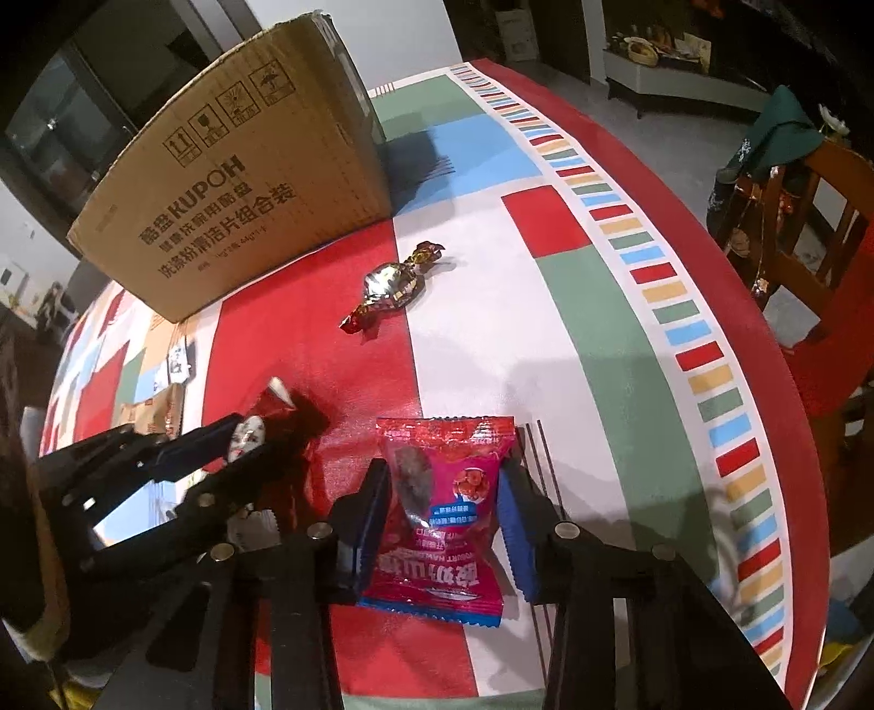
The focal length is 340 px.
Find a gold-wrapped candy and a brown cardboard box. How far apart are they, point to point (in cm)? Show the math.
Gold-wrapped candy: pixel (393, 284), depth ≈ 16.3 cm
Brown cardboard box: pixel (256, 166), depth ≈ 14.3 cm
Difference across the image ≈ 11.0 cm
Depth difference = 16.3 − 14.3 = 2.0 cm
Total distance = √(difference across the image² + depth difference²) = √(11.0² + 2.0²) = 11.2 cm
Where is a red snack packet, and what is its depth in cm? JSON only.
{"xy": [432, 568], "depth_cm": 10.7}
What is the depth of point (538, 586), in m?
0.07
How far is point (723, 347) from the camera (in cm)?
11.9
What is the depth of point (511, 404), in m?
0.14
